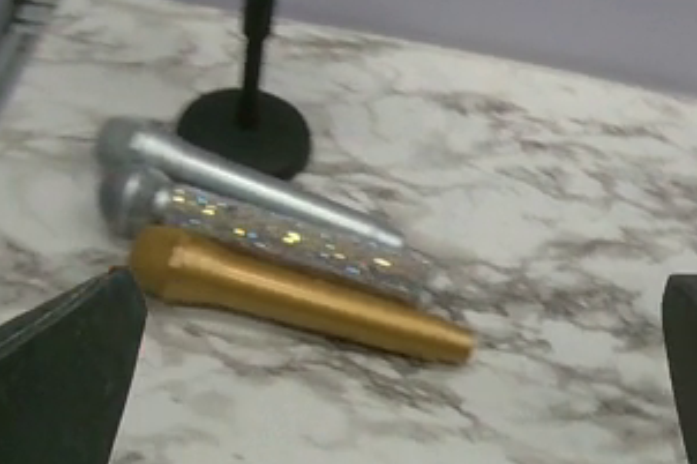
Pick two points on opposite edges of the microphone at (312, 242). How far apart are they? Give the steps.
Real size ≈ 23.0 cm
Endpoints: (100, 193), (431, 271)
Apparent size = √((431 - 100)² + (271 - 193)²) = 340 px
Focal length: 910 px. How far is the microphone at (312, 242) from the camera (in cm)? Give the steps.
Distance from the camera = focal length · real size / apparent size = 910 · 23.0 / 340 = 61.6 cm
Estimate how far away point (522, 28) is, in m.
0.907
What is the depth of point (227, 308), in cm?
61.0
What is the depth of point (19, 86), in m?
0.718
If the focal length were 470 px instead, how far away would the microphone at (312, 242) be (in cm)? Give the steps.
Distance from the camera = focal length · real size / apparent size = 470 · 23.0 / 340 = 31.8 cm
